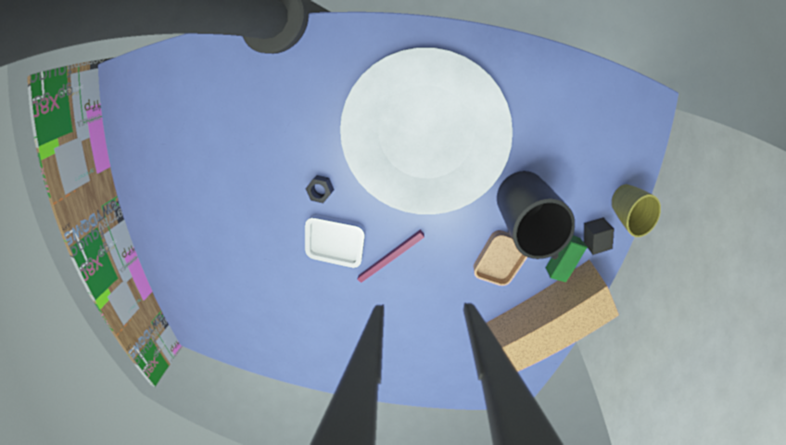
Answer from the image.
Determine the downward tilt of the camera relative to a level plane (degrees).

61

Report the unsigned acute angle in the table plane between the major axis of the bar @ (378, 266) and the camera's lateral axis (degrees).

44

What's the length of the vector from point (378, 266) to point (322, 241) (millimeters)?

92

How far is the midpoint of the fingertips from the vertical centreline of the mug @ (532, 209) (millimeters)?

146

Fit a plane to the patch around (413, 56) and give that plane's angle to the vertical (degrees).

72

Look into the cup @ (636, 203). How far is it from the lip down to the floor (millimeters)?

56

